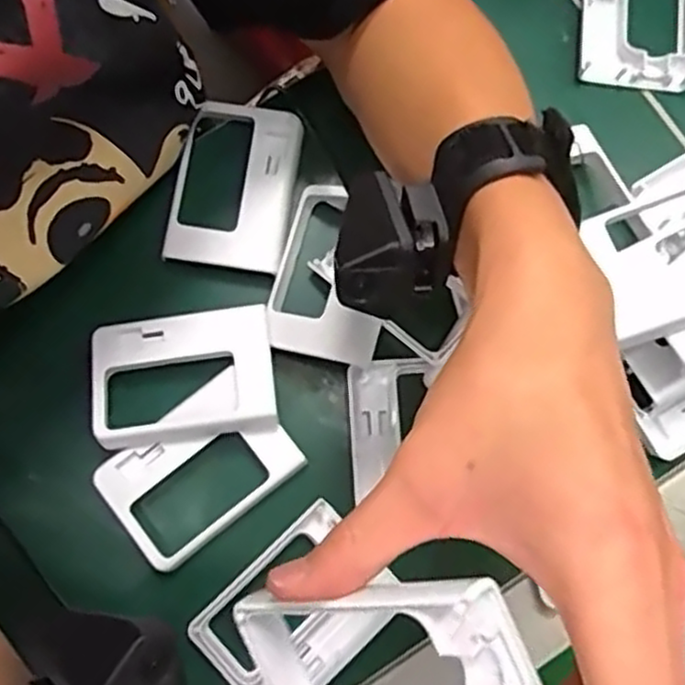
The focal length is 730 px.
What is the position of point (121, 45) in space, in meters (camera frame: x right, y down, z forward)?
(-0.079, -0.106, 0.254)

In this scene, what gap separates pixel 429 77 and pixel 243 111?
130mm

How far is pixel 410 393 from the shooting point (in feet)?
1.281

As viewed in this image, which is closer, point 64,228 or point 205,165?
point 64,228

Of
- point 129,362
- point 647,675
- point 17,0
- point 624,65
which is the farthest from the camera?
point 624,65

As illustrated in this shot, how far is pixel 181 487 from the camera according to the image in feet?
1.257

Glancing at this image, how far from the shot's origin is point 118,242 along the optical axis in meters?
0.424

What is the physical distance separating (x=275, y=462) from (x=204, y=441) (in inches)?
1.51

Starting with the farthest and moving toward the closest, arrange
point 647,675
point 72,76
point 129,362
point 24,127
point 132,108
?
point 129,362 → point 132,108 → point 24,127 → point 72,76 → point 647,675

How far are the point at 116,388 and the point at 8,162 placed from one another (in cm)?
13.8

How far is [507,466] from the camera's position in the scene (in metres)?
0.186

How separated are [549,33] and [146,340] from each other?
30.3cm

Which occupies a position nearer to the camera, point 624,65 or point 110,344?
point 110,344

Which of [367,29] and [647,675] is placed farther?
[367,29]

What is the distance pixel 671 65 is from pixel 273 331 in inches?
10.93

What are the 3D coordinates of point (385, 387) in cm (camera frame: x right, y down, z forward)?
(2.2, 2.4, 38.7)

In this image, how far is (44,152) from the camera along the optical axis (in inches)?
11.75

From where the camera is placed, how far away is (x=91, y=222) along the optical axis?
336 millimetres

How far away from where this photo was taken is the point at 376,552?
7.79 inches

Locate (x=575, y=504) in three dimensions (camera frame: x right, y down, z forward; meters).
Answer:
(0.054, 0.037, 0.172)

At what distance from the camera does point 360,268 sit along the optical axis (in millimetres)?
256

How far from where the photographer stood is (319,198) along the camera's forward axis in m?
0.396

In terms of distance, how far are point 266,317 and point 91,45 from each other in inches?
6.60
